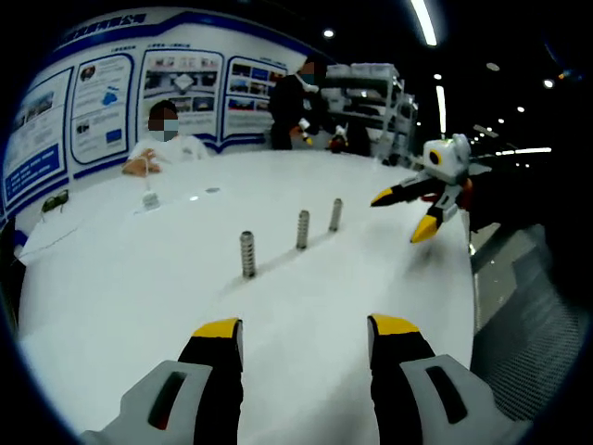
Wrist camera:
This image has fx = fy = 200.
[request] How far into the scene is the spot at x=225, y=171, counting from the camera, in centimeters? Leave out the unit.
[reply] 67.0
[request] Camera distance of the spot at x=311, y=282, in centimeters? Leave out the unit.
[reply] 22.6
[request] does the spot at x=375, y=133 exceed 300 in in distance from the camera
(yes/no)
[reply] No
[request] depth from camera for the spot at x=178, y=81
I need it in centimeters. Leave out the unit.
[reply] 125.5
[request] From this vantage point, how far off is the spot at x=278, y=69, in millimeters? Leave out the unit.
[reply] 2015
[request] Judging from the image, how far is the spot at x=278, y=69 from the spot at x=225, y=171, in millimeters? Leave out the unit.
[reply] 2335
